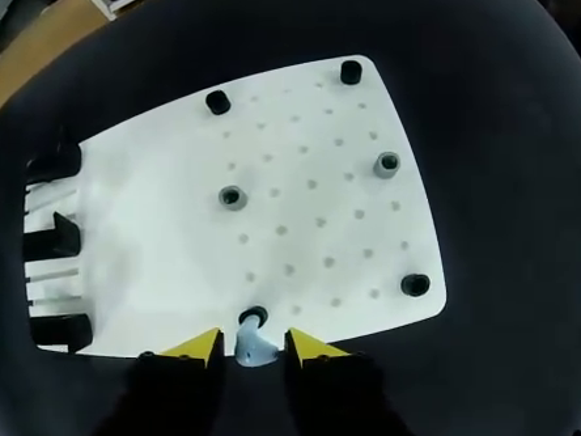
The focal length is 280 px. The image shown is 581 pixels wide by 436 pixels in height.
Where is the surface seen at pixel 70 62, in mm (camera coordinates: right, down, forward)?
(-241, -184, 200)

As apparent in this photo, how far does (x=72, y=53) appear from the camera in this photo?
0.204 meters

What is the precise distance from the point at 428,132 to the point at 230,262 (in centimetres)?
13.6

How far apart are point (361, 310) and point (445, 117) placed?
128 mm

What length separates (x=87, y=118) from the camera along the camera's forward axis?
17.6 cm

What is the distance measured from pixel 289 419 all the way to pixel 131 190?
16.6cm

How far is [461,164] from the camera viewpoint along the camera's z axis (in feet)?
0.466

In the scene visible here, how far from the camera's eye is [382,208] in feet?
0.450

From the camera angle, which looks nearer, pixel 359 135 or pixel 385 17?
pixel 359 135

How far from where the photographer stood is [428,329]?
128 mm

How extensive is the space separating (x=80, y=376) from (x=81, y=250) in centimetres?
9.9

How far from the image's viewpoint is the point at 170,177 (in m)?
0.150

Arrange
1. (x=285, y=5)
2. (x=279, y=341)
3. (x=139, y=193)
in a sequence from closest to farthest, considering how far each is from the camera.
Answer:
(x=279, y=341), (x=139, y=193), (x=285, y=5)

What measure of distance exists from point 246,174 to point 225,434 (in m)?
0.154

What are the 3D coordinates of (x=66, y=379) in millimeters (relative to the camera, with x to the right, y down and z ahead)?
(-176, 128, 137)

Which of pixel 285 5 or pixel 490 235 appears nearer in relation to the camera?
pixel 490 235

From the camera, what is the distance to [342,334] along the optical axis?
0.128 metres

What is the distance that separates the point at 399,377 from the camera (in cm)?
12.4

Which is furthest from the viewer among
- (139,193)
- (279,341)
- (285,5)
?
(285,5)

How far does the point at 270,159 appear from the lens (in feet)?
0.482

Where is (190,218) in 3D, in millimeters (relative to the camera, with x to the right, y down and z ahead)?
(-54, 0, 144)

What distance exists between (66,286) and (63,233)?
0.171 feet

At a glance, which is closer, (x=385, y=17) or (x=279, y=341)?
(x=279, y=341)
